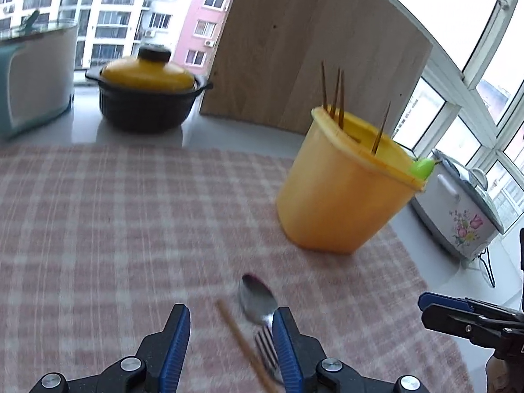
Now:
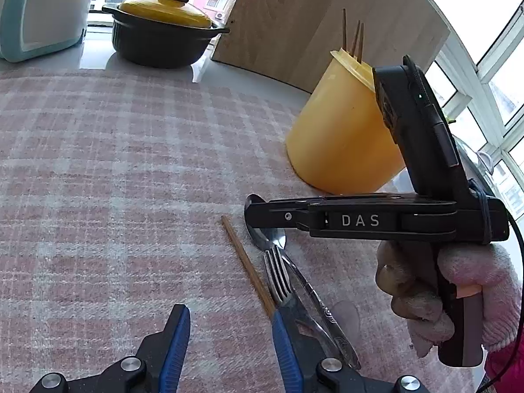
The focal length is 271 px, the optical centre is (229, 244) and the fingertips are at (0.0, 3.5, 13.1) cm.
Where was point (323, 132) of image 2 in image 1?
[310, 198]
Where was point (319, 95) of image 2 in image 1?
[304, 159]
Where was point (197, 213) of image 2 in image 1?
[195, 299]
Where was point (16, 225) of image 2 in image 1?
[37, 323]
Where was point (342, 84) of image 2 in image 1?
[325, 148]
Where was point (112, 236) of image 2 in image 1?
[123, 330]
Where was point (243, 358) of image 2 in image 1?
out of view
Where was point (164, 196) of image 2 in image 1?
[164, 285]
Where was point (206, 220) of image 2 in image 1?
[203, 304]
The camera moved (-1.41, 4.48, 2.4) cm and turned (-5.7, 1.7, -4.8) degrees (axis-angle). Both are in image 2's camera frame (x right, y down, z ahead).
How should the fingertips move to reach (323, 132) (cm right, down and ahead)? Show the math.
In image 1: (310, 198)
Lens distortion: too large to triangulate
Depth by eye ≈ 24.2 cm
Right of the camera ≈ 9.4 cm
Down from the camera ≈ -11.1 cm
Offset = (right, down, depth) − fingertips = (9.4, -11.1, 24.2) − (0.0, 3.5, 13.1) = (9.4, -14.6, 11.1) cm
Between the fingers? no
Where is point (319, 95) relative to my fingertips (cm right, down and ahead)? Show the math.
In image 1: (304, 159)
Lens distortion: too large to triangulate
Depth by eye ≈ 24.3 cm
Right of the camera ≈ 9.5 cm
Down from the camera ≈ -15.7 cm
Offset = (right, down, depth) − fingertips = (9.5, -15.7, 24.3) − (0.0, 3.5, 13.1) = (9.5, -19.2, 11.2) cm
Between the fingers? no
